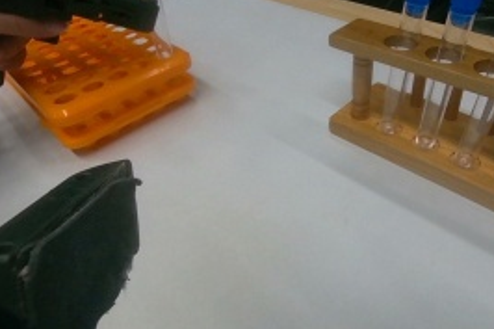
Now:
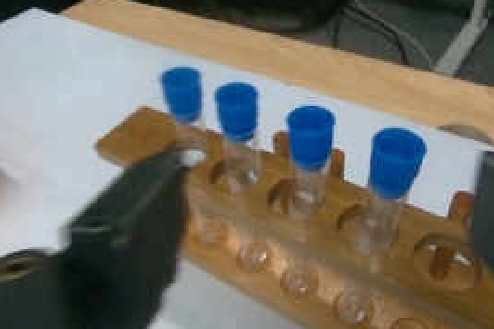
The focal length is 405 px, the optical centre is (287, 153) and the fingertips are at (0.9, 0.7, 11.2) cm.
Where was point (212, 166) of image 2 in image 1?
[425, 49]
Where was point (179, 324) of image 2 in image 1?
[362, 183]
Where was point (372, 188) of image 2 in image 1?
out of view
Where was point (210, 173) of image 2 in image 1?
[424, 53]
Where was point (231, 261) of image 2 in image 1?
[406, 143]
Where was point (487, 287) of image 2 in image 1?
out of view
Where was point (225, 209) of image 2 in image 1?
[435, 73]
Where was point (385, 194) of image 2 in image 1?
out of view
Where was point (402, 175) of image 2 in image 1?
out of view
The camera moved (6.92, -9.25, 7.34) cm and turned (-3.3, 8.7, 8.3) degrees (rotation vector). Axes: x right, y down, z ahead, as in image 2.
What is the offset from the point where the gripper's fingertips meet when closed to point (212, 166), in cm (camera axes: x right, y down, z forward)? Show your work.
In image 1: (425, 49)
Lens distortion: small
Corrected for the turn = (425, 49) rotated by (3.3, -8.7, -8.3) degrees = (344, 14)
Disparity in y = 14 - 166 = -152 px
Pixels from centre = 14 - 153 = -139 px
Depth = (focal length * move down - pixels from centre * move ahead) / disparity = (405 * (-9.25) - (-139) * 7.34) / (-152) = (-3746.25 - (-1020.26)) / (-152) = -2725.99 / (-152) = 17.9 cm
Right of the camera = (x - centre x) * depth / focal length = (212 - 287) * 17.9 / 405 = -3.3 cm
Down from the camera = (y - centre y) * depth / focal length = (166 - 153) * 17.9 / 405 = 0.6 cm
Offset = (right, down, depth) - fingertips = (-3.3, 0.6, 17.9) - (0.9, 0.7, 11.2) = (-4.2, -0.1, 6.7) cm
If I closed now, would that point be between the fingertips? no
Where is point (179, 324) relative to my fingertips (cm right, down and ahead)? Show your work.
In image 1: (362, 183)
Lens distortion: small
Corrected for the turn = (362, 183) rotated by (3.3, -8.7, -8.3) degrees = (302, 153)
Disparity in y = 153 - 324 = -171 px
Pixels from centre = 153 - 153 = 0 px
Depth = (focal length * move down - pixels from centre * move ahead) / disparity = (405 * (-9.25) - 0 * 7.34) / (-171) = (-3746.25 - 0) / (-171) = -3746.25 / (-171) = 21.9 cm
Right of the camera = (x - centre x) * depth / focal length = (179 - 287) * 21.9 / 405 = -5.8 cm
Down from the camera = (y - centre y) * depth / focal length = (324 - 153) * 21.9 / 405 = 9.2 cm
Offset = (right, down, depth) - fingertips = (-5.8, 9.2, 21.9) - (0.9, 0.7, 11.2) = (-6.7, 8.5, 10.7) cm
If I closed now, would that point be between the fingertips? no
